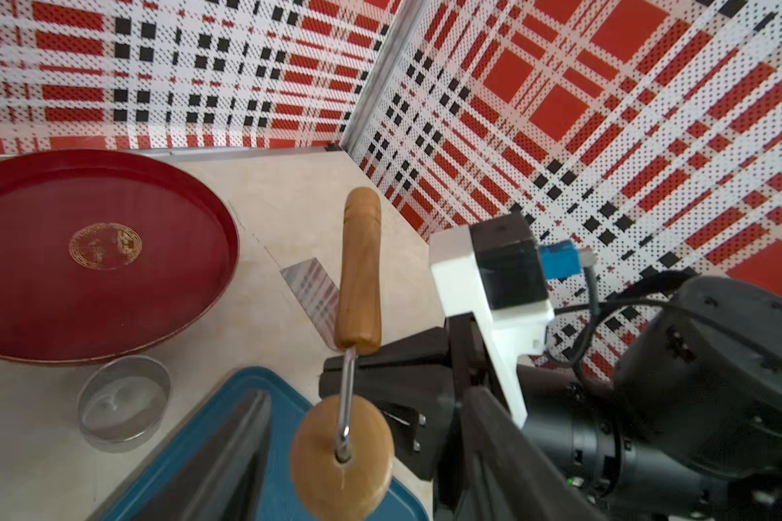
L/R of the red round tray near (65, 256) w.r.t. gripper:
left
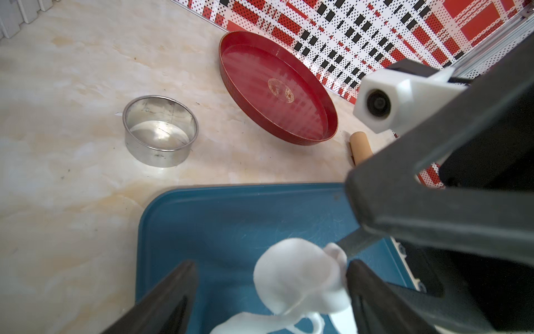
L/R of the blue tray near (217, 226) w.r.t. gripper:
left
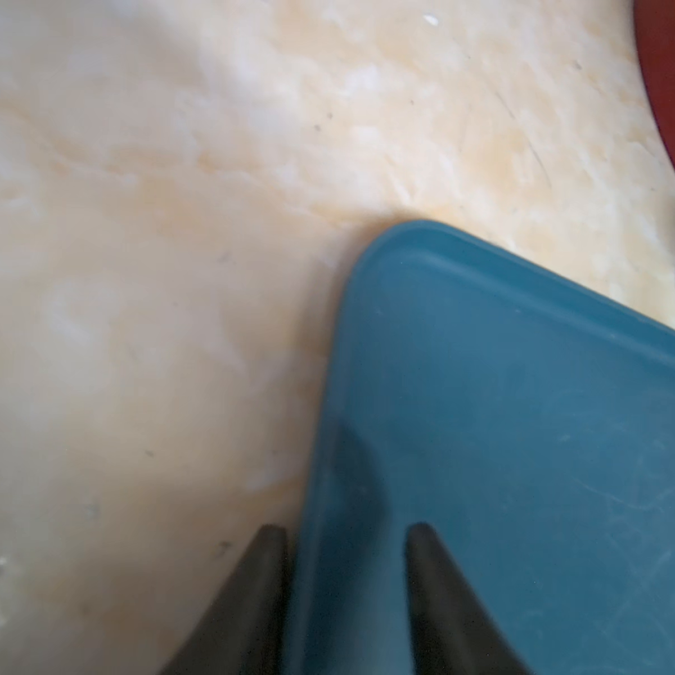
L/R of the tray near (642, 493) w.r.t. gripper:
right
